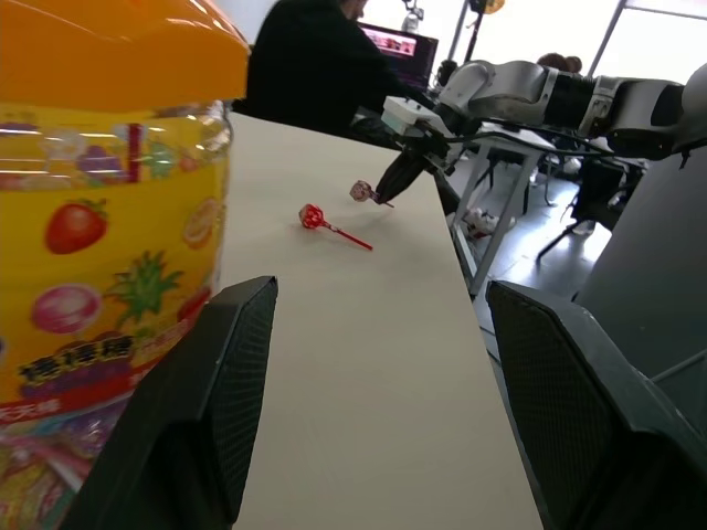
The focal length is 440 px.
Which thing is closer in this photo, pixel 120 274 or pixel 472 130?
pixel 120 274

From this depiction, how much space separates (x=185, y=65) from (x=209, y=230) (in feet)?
0.17

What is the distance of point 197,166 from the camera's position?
0.13 metres

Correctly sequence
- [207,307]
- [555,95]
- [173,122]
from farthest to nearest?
[555,95]
[173,122]
[207,307]

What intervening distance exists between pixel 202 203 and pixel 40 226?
0.04 m

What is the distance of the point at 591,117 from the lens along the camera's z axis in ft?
1.49

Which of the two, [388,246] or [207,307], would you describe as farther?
[388,246]

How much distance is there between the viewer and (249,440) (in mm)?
78

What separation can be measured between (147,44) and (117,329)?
0.241ft

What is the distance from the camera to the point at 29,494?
142 mm

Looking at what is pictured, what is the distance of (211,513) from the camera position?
0.217 feet

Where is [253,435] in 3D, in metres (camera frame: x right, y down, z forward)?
(-0.018, 0.031, 0.082)

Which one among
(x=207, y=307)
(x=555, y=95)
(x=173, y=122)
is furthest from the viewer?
(x=555, y=95)

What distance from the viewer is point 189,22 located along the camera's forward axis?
10.6cm

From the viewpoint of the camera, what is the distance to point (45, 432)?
12.9 centimetres

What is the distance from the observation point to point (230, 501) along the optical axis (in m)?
0.07

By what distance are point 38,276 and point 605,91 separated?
1.681ft

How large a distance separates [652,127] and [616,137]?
0.03 metres

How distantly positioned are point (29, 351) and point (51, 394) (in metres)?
0.02

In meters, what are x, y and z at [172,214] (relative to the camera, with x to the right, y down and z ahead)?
(-0.050, -0.015, 0.123)

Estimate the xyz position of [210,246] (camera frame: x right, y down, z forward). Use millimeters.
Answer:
(-47, -7, 148)

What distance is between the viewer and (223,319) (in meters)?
0.07

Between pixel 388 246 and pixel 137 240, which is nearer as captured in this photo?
pixel 137 240
